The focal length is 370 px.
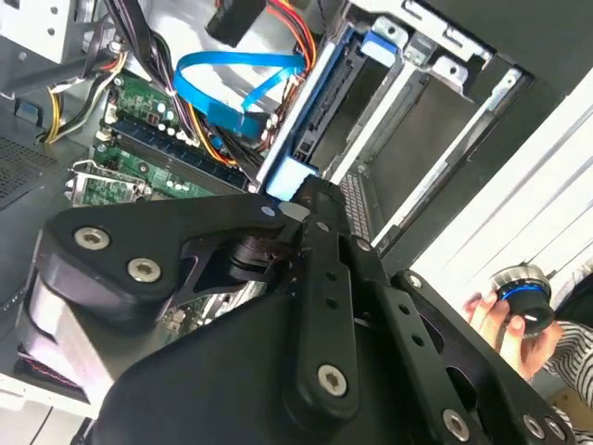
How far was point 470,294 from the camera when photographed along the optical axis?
0.458 meters

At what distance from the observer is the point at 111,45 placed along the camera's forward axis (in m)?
0.280

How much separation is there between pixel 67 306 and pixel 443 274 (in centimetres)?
44.2

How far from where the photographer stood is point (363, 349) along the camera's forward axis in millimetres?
84

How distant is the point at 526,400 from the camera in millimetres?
87

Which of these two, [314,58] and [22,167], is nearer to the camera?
[314,58]

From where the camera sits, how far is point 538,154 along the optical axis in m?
0.358

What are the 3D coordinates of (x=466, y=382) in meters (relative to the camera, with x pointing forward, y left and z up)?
(0.098, -0.046, -0.043)

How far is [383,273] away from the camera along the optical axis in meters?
0.116

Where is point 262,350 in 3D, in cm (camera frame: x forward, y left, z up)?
(7.1, 0.6, -2.5)

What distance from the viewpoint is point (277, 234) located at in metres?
0.111

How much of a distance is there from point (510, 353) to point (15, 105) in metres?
0.577

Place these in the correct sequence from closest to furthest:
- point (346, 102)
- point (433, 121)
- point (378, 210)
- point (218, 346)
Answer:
point (218, 346), point (346, 102), point (433, 121), point (378, 210)

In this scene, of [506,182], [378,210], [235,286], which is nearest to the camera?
[235,286]

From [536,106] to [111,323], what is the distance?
189 millimetres

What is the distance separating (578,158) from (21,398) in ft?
2.021

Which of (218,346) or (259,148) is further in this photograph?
(259,148)

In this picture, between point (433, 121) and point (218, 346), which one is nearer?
point (218, 346)

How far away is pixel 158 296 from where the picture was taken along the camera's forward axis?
0.068m

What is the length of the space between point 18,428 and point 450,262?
5.034ft

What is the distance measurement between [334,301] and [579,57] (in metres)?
0.159

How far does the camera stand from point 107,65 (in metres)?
0.297

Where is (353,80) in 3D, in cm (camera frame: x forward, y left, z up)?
(18.6, -3.0, 7.1)
